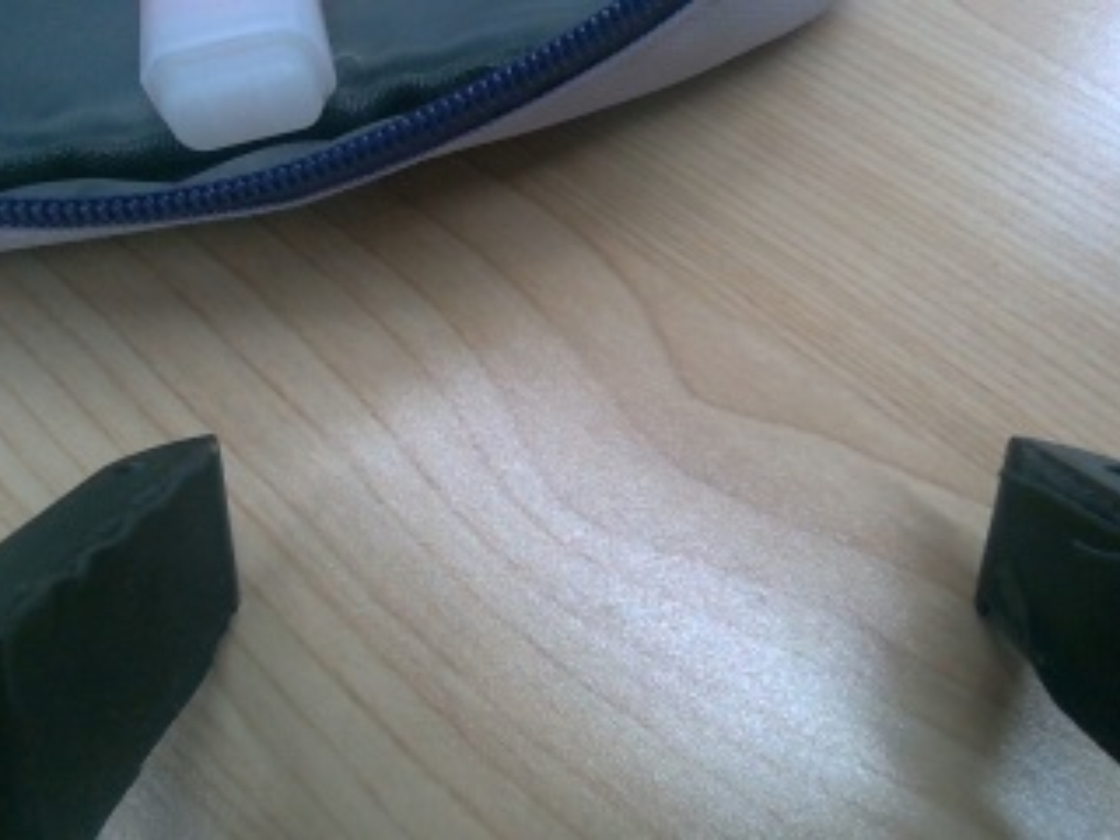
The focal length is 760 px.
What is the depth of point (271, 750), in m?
0.088
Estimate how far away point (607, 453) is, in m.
0.105
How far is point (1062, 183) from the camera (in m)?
0.127
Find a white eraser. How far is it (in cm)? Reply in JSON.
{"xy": [236, 54], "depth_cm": 10.2}
